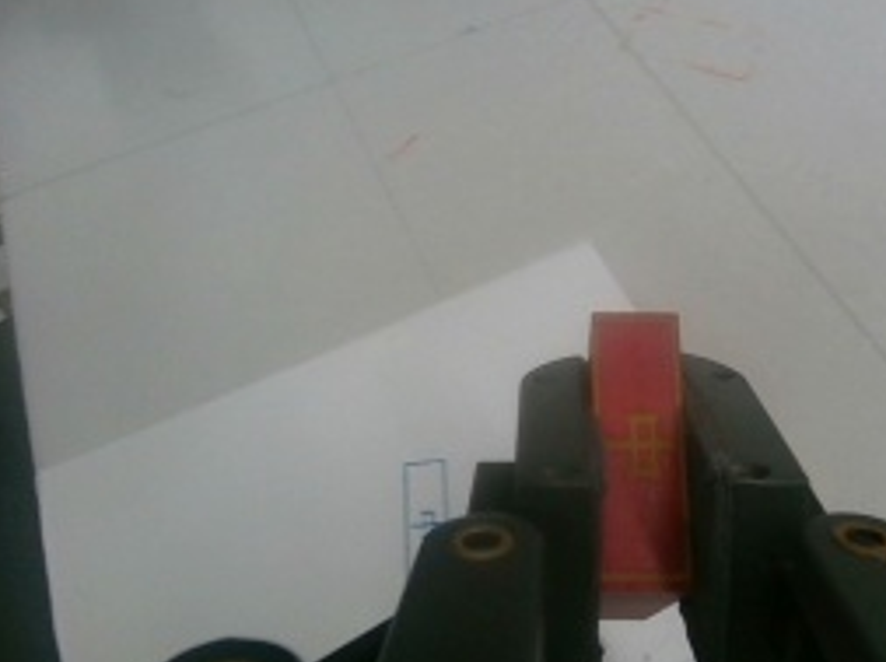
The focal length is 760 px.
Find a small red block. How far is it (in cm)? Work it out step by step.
Location: (642, 467)
Edge pixels: (633, 314), (650, 598)
Span in pixels = √((650 − 633)² + (598 − 314)²) = 285 px
Real span ≈ 3.5 cm
Depth = focal length × real span ÷ span in pixels = 760 × 3.5 ÷ 285 = 9.3 cm
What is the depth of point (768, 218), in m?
0.210
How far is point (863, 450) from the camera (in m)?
0.175
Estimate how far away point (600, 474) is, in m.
0.080
